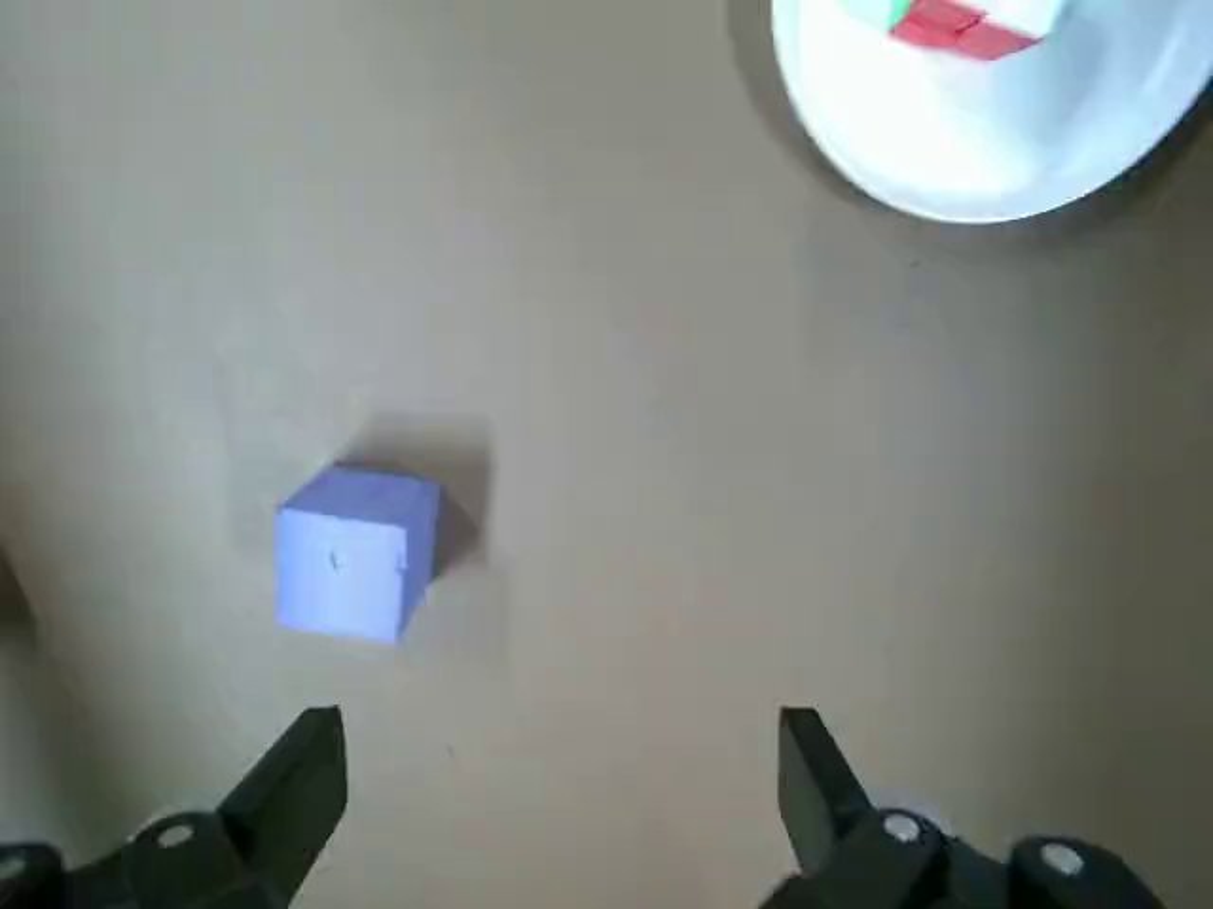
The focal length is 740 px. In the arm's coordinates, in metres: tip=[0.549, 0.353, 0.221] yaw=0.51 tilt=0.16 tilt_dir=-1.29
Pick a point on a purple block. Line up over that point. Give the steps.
Purple block: at (355, 534)
Spot straight below the gripper: (608, 448)
Error right in the image: about -0.110 m
Error up in the image: about -0.024 m
Image right, in the arm's axes = (cos(yaw), sin(yaw)) = (cos(0.51), sin(0.51)) = (0.873, 0.488)
Image up, in the arm's axes = (-sin(yaw), cos(yaw)) = (-0.488, 0.873)
Move = error right * image right + error up * image up = -0.110 * (0.873, 0.488) + (-0.024) * (-0.488, 0.873) = (-0.084, -0.075) m
New position = tip + move = (0.549, 0.353) + (-0.084, -0.075) = (0.465, 0.278) m
Length of the move = sqrt((-0.084)^2 + (-0.075)^2) = 0.113 m
Already lined up (within 0.02 m)? 0.113 >= 0.02, so no
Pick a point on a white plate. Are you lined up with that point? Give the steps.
White plate: at (944, 137)
Spot straight below the gripper: (608, 448)
Error right in the image: about 0.146 m
Error up in the image: about 0.142 m
Image right, in the arm's axes = (cos(yaw), sin(yaw)) = (cos(0.51), sin(0.51)) = (0.873, 0.488)
Image up, in the arm's axes = (-sin(yaw), cos(yaw)) = (-0.488, 0.873)
Move = error right * image right + error up * image up = 0.146 * (0.873, 0.488) + 0.142 * (-0.488, 0.873) = (0.058, 0.195) m
New position = tip + move = (0.549, 0.353) + (0.058, 0.195) = (0.607, 0.548) m
Length of the move = sqrt(0.058^2 + 0.195^2) = 0.203 m
Lined up (within 0.02 m)? 0.203 >= 0.02, so no
